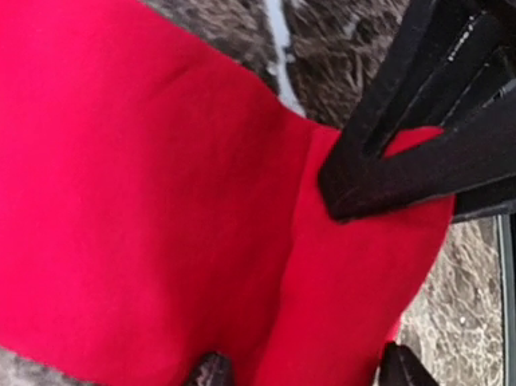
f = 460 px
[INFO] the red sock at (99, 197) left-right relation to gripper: left
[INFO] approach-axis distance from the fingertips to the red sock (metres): 0.011
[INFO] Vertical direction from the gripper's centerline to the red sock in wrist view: up
